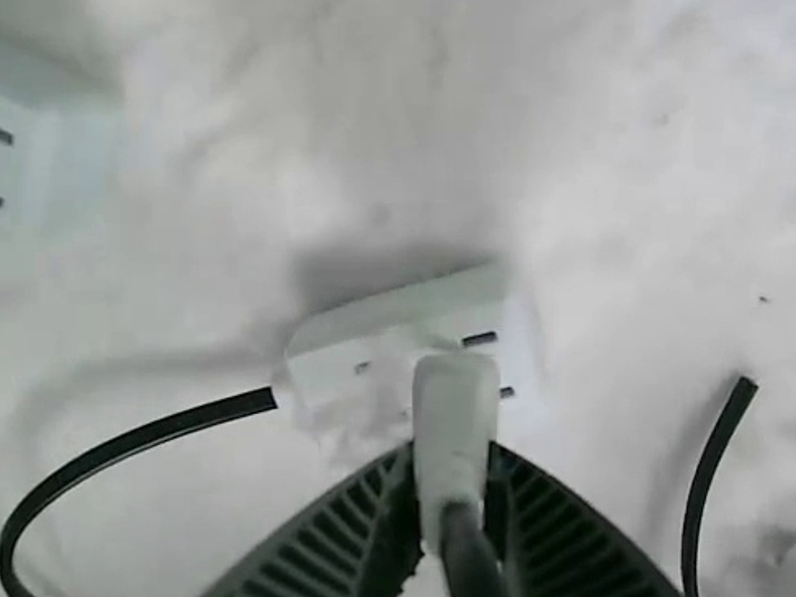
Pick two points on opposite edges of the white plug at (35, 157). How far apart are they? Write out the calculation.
Physical size ≈ 3.4 cm
Endpoints: (35, 54), (35, 233)
Size in pixels = 233 − 54 = 179 px
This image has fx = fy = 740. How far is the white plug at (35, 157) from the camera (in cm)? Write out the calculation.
Depth = focal length × physical size / size in pixels = 740 × 3.4 / 179 = 14.1 cm
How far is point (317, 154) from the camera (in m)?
0.148
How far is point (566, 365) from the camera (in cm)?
16.6
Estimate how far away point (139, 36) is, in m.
0.139
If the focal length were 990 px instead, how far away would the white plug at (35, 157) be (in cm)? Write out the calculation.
Depth = focal length × physical size / size in pixels = 990 × 3.4 / 179 = 18.8 cm
